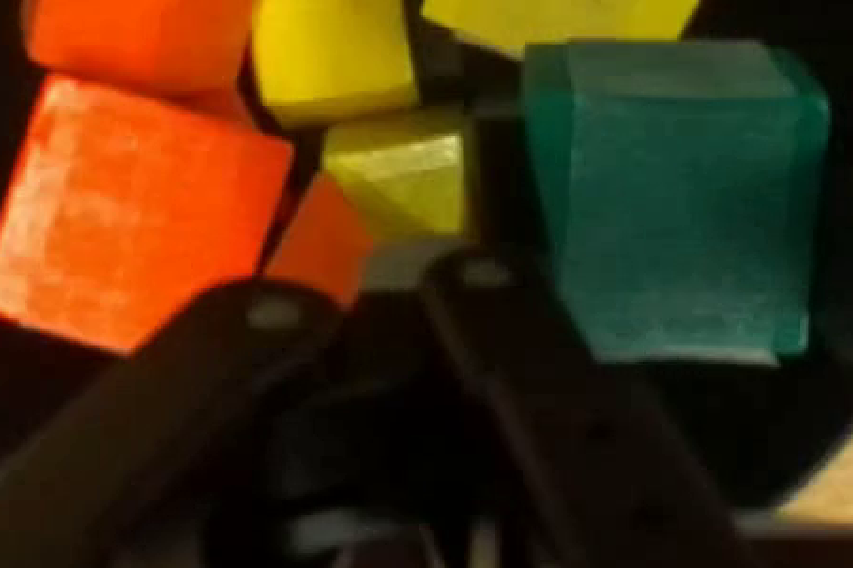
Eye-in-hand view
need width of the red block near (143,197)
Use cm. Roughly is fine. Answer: 4 centimetres.
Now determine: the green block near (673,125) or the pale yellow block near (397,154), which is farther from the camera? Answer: The pale yellow block.
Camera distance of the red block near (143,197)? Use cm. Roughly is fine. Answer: 21 centimetres.
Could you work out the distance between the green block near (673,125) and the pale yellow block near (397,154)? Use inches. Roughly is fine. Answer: 4 inches.
